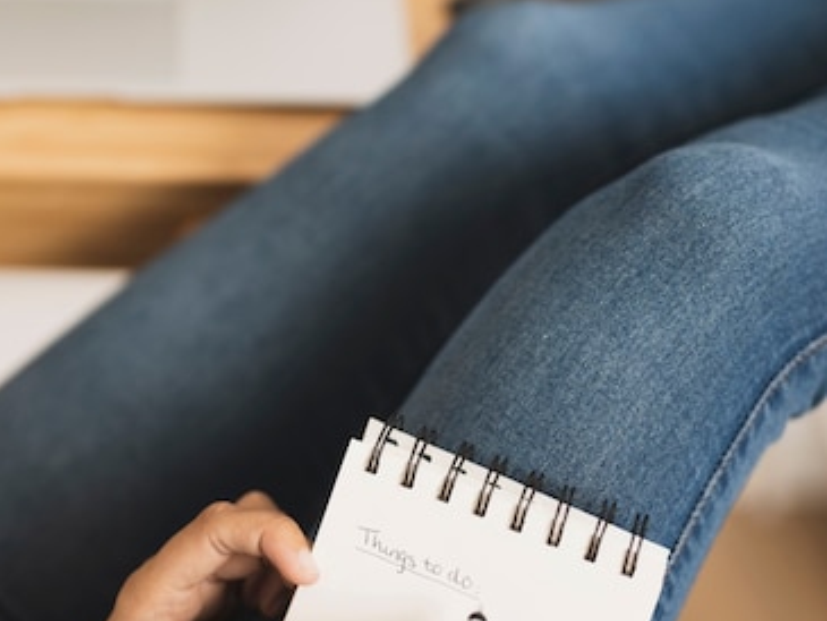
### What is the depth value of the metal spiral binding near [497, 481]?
Approximately 66.8 centimetres

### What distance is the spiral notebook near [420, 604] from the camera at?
Approximately 64.4 centimetres

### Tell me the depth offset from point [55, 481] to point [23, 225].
Approximately 13.2 centimetres

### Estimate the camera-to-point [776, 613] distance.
Approximately 119.0 centimetres

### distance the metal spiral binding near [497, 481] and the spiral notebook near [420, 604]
Approximately 4.3 centimetres

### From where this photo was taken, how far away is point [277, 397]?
Approximately 82.9 centimetres

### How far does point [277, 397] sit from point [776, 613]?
Approximately 44.3 centimetres

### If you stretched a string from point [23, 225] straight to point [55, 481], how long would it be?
Approximately 16.0 centimetres

